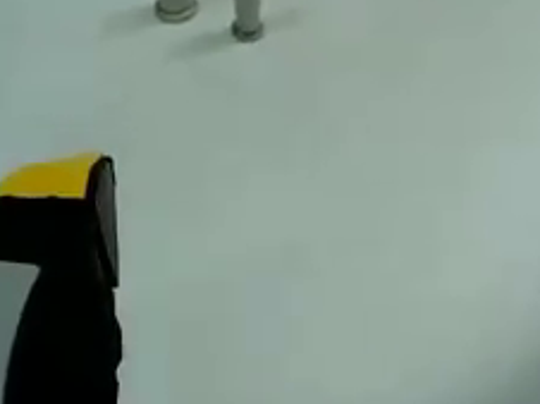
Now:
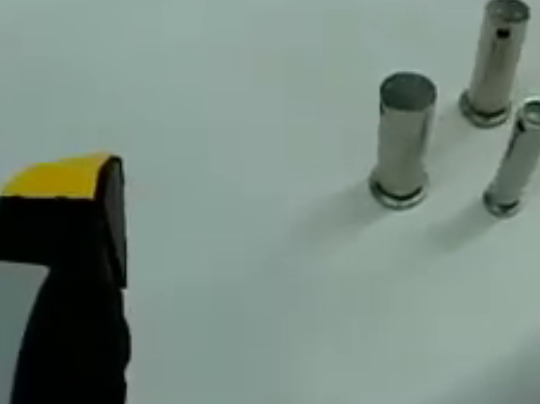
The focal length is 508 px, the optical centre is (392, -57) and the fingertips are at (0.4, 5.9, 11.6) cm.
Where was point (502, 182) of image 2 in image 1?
[239, 7]
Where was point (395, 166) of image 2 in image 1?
out of view
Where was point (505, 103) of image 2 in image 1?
out of view
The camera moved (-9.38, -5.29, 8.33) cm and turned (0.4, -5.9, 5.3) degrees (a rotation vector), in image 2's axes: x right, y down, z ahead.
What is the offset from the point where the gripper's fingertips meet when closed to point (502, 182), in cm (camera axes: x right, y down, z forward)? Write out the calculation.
In image 1: (239, 7)
Lens distortion: too large to triangulate
Depth by eye ≈ 18.3 cm
Right of the camera ≈ 4.4 cm
Down from the camera ≈ 9.5 cm
From the fingertips = (right, down, depth) − fingertips = (4.4, 9.5, 18.3) − (0.4, 5.9, 11.6) = (4.0, 3.6, 6.7) cm
Between the fingers? no
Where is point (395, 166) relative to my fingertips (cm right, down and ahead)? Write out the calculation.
In image 1: out of view, so can't triangulate
Depth by eye ≈ 18.2 cm
Right of the camera ≈ 0.1 cm
Down from the camera ≈ 8.6 cm
From the fingertips = (right, down, depth) − fingertips = (0.1, 8.6, 18.2) − (0.4, 5.9, 11.6) = (-0.3, 2.7, 6.6) cm
Between the fingers? no
